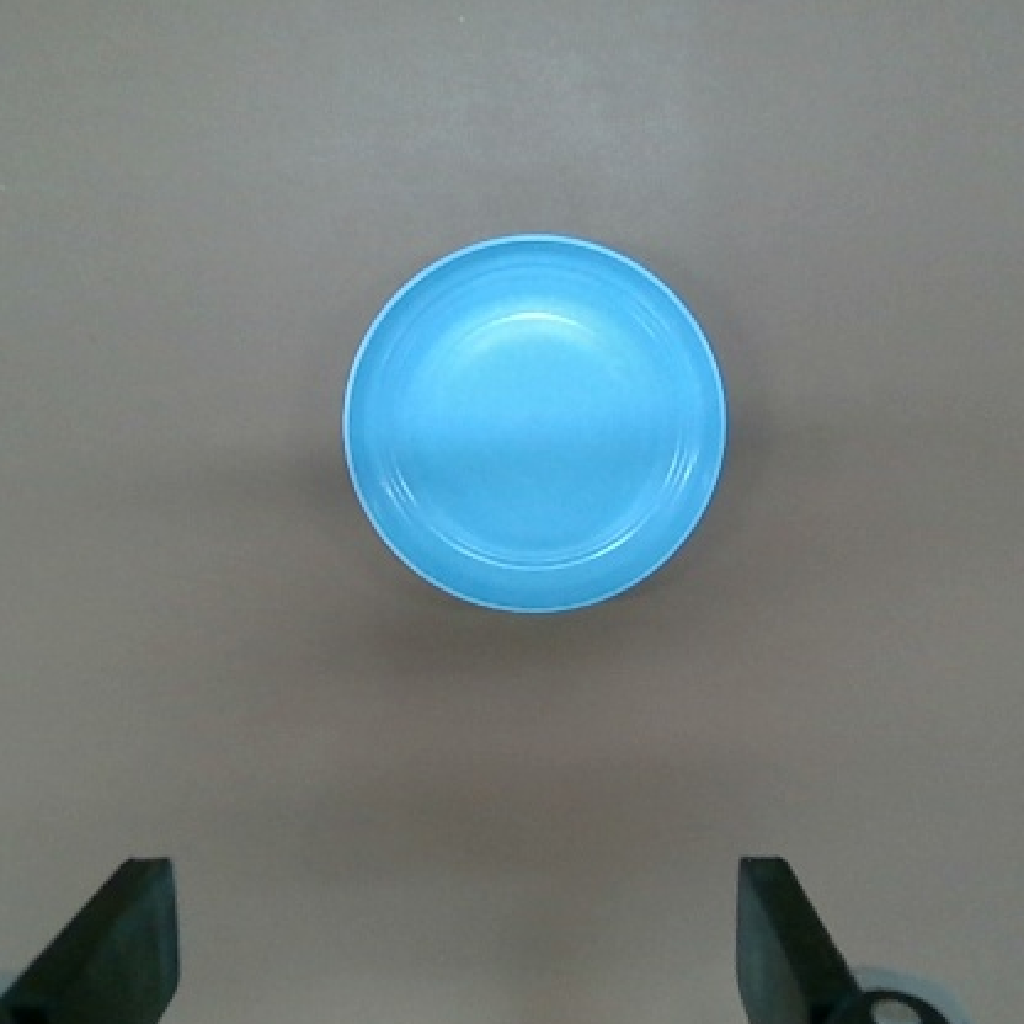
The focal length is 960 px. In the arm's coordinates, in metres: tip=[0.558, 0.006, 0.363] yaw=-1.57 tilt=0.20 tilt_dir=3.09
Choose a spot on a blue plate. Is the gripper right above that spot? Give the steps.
Blue plate: at (532, 424)
Going straight down, the gripper lands at: (506, 443)
Offset right in the image ≈ 0.014 m
Offset up in the image ≈ 0.010 m
Image right, in the arm's axes = (cos(yaw), sin(yaw)) = (cos(-1.57), sin(-1.57)) = (0.001, -1.000)
Image up, in the arm's axes = (-sin(yaw), cos(yaw)) = (1.000, 0.001)
Move = offset right × image right + offset up × image up = 0.014 × (0.001, -1.000) + 0.010 × (1.000, 0.001) = (0.010, -0.014) m
New position = tip + move = (0.558, 0.006) + (0.010, -0.014) = (0.568, -0.008) m
Distance to move = √(0.010² + (-0.014)²) = 0.017 m
Lined up (within 0.02 m)? 0.017 < 0.02, so yes
